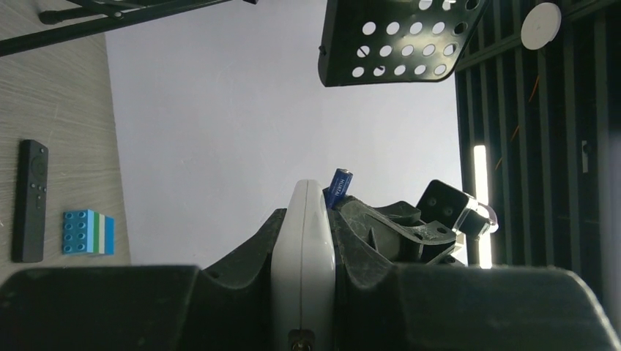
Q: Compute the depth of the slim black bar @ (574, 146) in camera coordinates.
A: Estimated at 1.759 meters.
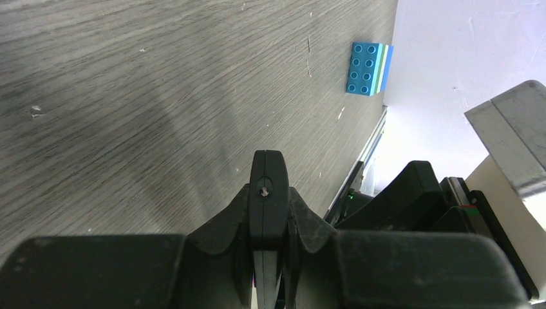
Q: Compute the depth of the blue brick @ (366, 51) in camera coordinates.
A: Estimated at 0.342 meters.
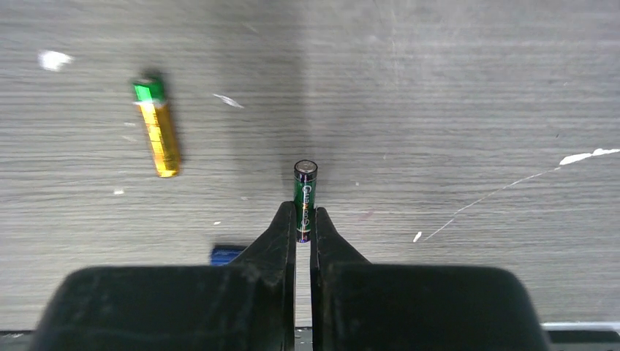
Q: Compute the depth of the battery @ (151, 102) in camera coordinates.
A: Estimated at 0.119 meters.
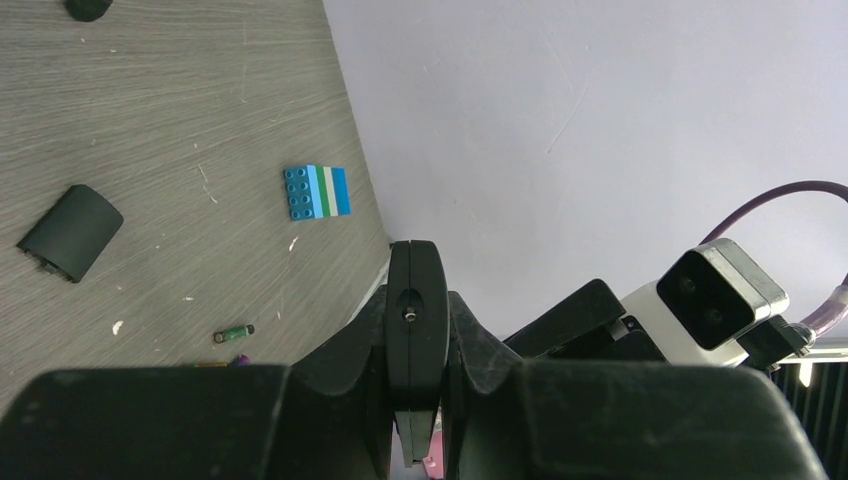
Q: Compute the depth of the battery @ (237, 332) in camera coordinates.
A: Estimated at 0.400 meters.
